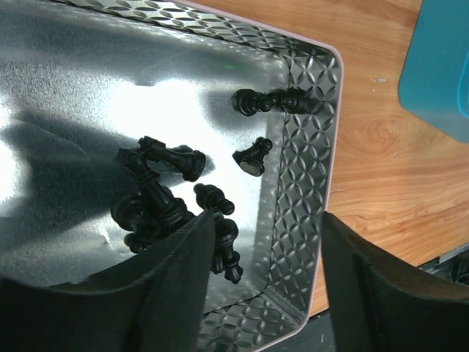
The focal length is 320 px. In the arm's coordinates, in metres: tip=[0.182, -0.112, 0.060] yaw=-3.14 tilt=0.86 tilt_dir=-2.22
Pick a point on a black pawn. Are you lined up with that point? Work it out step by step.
Black pawn: at (249, 158)
Going straight down, the gripper lands at: (220, 192)
Offset right in the image ≈ 0.020 m
Offset up in the image ≈ 0.019 m
Image right, in the arm's axes = (cos(yaw), sin(yaw)) = (cos(-3.14), sin(-3.14)) = (-1.000, -0.002)
Image up, in the arm's axes = (-sin(yaw), cos(yaw)) = (0.002, -1.000)
Move = offset right · image right + offset up · image up = 0.020 · (-1.000, -0.002) + 0.019 · (0.002, -1.000) = (-0.020, -0.019) m
Goal = tip + move = (0.182, -0.112) + (-0.020, -0.019) = (0.162, -0.131) m
Length of the move = √((-0.020)² + (-0.019)²) = 0.028 m
Lined up (within 0.02 m)? 0.028 ≥ 0.02, so no
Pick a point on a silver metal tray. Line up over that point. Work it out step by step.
Silver metal tray: at (79, 80)
Going straight down, the gripper lands at: (220, 192)
Offset right in the image ≈ -0.065 m
Offset up in the image ≈ 0.060 m
Image right, in the arm's axes = (cos(yaw), sin(yaw)) = (cos(-3.14), sin(-3.14)) = (-1.000, -0.002)
Image up, in the arm's axes = (-sin(yaw), cos(yaw)) = (0.002, -1.000)
Move = offset right · image right + offset up · image up = -0.065 · (-1.000, -0.002) + 0.060 · (0.002, -1.000) = (0.065, -0.060) m
Goal = tip + move = (0.182, -0.112) + (0.065, -0.060) = (0.247, -0.172) m
Length of the move = √(0.065² + (-0.060)²) = 0.088 m
Lined up to begin with (within 0.02 m)? 0.088 ≥ 0.02, so no
